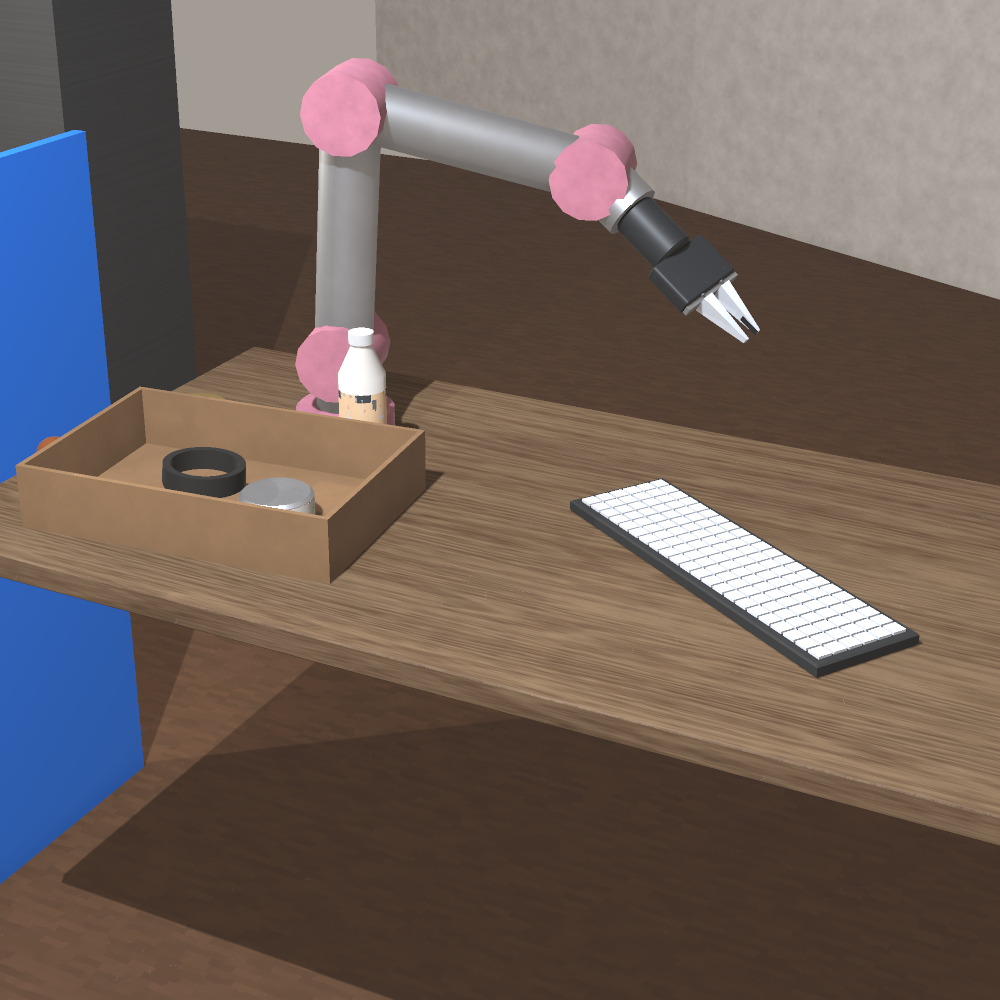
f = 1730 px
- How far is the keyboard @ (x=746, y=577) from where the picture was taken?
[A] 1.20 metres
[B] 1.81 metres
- [B]
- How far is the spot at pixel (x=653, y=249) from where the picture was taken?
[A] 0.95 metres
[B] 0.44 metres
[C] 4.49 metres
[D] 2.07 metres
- [D]
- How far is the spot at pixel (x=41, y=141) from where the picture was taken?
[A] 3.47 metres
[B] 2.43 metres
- [B]
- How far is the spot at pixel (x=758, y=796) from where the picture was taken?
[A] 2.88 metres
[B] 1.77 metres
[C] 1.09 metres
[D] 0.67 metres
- [A]
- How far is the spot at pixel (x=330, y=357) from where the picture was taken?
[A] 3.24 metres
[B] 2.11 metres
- [B]
